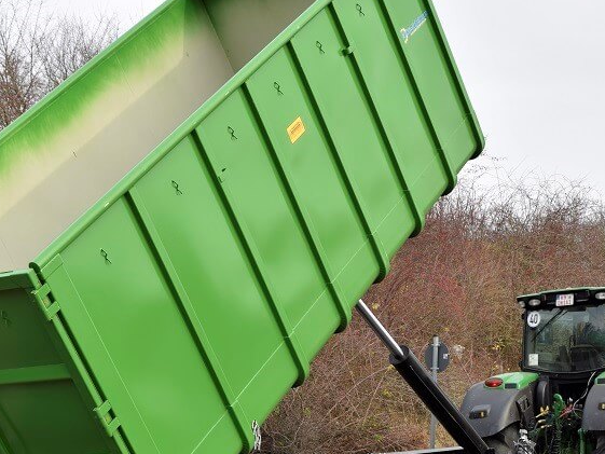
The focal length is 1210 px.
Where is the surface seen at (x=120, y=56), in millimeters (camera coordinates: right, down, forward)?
(-1343, -1255, 8893)

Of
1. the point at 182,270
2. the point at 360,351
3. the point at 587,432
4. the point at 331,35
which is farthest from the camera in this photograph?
the point at 360,351

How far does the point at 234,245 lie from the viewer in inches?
277

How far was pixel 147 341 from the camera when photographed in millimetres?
6407

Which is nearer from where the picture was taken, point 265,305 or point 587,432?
point 265,305

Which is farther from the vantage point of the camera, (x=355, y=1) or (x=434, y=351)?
(x=434, y=351)

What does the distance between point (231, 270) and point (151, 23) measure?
304cm

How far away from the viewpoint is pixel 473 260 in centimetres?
2268

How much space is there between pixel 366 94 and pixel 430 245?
13940mm

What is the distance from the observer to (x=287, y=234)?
739 centimetres

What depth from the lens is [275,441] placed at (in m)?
13.6

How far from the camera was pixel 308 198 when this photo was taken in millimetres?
7561

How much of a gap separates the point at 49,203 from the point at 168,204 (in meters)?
1.90

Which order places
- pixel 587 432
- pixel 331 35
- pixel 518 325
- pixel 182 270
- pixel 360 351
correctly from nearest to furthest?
pixel 182 270 → pixel 331 35 → pixel 587 432 → pixel 360 351 → pixel 518 325

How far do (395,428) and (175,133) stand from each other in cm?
1023

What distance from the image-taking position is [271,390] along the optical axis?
283 inches

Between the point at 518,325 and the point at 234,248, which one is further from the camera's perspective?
the point at 518,325

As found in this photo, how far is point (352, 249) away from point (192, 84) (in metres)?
2.47

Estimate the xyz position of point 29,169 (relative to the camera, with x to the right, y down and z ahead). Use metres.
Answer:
(-1.86, -0.39, 8.16)

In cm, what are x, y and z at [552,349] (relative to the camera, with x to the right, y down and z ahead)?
(249, 123, 1215)

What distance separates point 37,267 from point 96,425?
0.91 metres

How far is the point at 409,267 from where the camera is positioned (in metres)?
19.6

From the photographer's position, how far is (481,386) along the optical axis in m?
11.8
